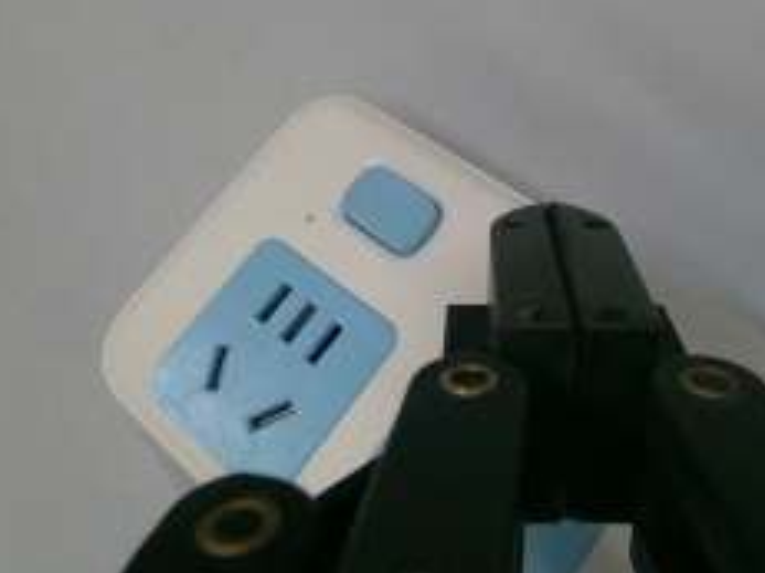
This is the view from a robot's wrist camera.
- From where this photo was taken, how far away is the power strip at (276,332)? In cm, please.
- 12.4 cm
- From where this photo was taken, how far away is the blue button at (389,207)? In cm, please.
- 12.9 cm
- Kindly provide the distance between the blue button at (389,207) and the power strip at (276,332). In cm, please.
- 2.9 cm
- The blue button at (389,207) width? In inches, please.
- 0.5 in
